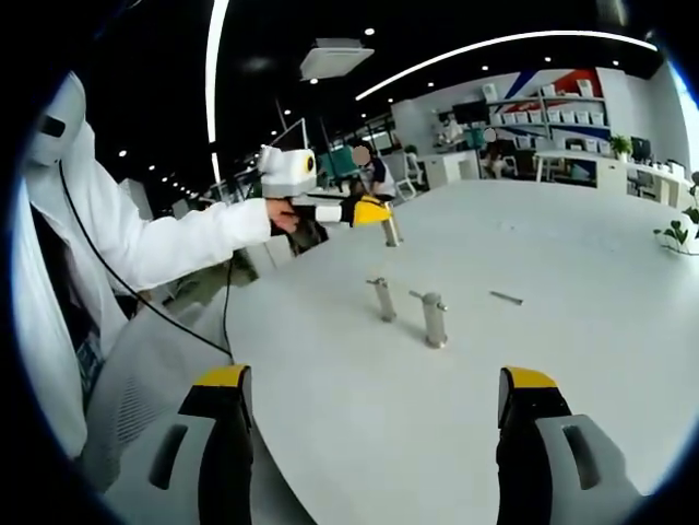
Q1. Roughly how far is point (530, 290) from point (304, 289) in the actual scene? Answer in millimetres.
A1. 410 millimetres.

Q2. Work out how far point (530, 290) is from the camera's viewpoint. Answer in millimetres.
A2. 267 millimetres.

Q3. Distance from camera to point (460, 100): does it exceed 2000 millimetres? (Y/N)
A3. Y.

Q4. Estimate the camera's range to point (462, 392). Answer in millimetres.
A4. 184 millimetres.

